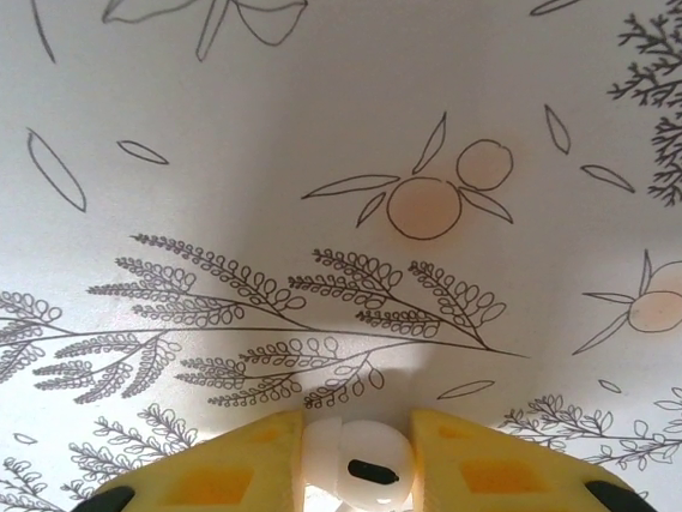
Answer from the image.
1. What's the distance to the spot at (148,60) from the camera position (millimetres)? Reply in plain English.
The range from the camera to the spot at (148,60) is 63 mm.
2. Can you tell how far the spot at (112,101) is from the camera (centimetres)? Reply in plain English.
The camera is separated from the spot at (112,101) by 6.6 cm.
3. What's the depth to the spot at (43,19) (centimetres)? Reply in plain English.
The depth of the spot at (43,19) is 6.1 cm.
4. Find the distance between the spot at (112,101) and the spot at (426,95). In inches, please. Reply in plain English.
The distance from the spot at (112,101) to the spot at (426,95) is 1.7 in.
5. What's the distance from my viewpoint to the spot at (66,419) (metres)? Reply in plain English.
The range from the camera to the spot at (66,419) is 0.093 m.
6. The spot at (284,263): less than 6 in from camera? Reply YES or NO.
YES
